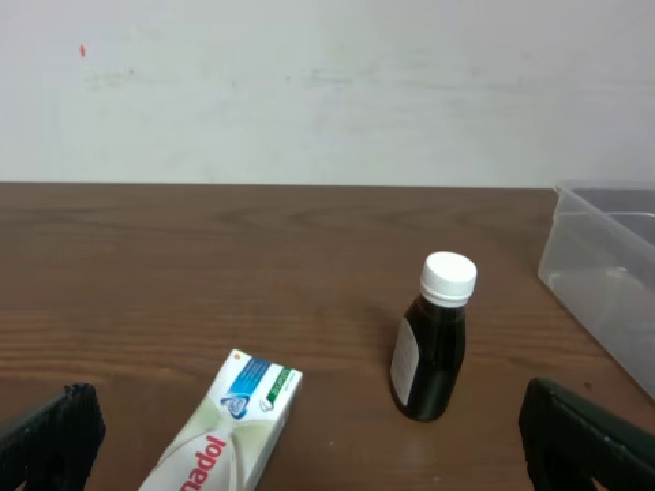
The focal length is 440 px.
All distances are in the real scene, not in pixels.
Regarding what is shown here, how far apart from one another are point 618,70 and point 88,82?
675mm

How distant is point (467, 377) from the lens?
34.0 centimetres

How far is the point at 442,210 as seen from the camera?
1.928 feet

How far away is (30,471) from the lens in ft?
0.229

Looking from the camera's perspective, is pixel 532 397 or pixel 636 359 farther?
pixel 636 359

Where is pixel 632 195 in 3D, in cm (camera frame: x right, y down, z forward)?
(29.2, -4.8, 43.9)

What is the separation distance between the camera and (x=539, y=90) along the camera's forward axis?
59.4 cm

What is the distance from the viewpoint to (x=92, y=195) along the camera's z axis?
0.561 m

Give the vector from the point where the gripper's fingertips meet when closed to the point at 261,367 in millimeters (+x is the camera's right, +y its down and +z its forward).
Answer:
(-36, 45, 189)

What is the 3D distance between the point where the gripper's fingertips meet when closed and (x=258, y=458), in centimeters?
16.8

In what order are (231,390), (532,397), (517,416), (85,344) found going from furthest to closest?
(85,344), (517,416), (231,390), (532,397)

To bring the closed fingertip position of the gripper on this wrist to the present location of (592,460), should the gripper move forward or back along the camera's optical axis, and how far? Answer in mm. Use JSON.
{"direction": "back", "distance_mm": 20}

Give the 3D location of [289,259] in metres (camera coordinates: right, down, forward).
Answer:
(-0.040, 0.015, 0.461)

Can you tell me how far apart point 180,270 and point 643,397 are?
0.397m

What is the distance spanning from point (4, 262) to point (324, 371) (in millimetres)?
340

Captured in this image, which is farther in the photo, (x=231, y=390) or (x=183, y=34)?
(x=183, y=34)

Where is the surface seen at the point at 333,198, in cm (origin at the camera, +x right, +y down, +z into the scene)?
(0.7, -6.3, 60.0)

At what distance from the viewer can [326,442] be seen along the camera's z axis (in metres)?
0.280

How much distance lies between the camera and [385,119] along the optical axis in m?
0.591

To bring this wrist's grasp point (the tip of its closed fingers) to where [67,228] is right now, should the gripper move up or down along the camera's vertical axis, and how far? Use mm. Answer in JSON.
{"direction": "up", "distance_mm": 53}

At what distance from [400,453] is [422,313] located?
91mm

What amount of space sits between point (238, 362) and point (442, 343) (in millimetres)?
129

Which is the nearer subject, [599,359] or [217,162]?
[599,359]

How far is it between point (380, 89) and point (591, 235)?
30.9 cm

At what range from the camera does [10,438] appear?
6.5cm

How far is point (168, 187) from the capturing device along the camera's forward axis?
0.596m

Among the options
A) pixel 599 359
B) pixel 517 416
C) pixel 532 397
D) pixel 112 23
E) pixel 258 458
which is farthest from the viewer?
pixel 112 23
